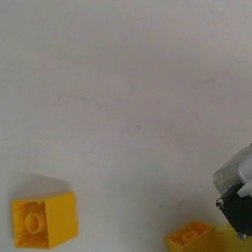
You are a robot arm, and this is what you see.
Distance of the loose yellow brick at pixel (45, 219) from the lens?
22.4cm

How far is the spot at pixel (66, 23) from me, looking through this camera?
26.3cm

what is distance of the spot at pixel (116, 185) to the camera
26.4cm

